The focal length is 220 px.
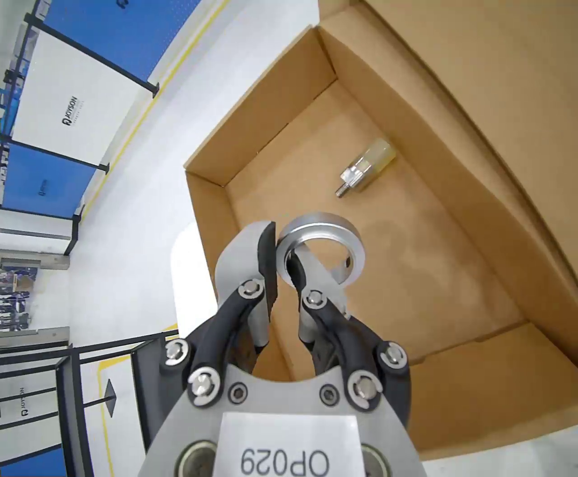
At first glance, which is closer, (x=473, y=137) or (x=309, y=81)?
(x=473, y=137)

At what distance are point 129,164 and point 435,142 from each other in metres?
3.038

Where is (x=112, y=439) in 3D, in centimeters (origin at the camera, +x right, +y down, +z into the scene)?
(-169.8, 199.5, 197.7)

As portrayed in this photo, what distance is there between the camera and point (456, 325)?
0.155 m

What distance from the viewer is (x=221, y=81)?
159.0 centimetres

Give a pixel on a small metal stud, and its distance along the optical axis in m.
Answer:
[366,167], 0.185 m

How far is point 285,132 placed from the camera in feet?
0.890

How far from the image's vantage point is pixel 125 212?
2.328 metres

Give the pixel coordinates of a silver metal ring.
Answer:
[337, 226]

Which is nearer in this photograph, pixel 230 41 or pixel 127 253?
pixel 230 41

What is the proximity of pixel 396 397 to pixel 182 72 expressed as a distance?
8.839 feet

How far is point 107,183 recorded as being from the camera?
2.760 metres

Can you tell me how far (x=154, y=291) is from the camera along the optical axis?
5.923 feet

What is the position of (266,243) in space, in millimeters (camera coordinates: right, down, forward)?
(-7, 1, 114)

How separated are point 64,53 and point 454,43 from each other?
10.157ft

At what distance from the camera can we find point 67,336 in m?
2.971

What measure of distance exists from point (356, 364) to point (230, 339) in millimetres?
41

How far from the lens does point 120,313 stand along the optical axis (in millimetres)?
2132

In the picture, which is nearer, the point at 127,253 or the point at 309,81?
the point at 309,81
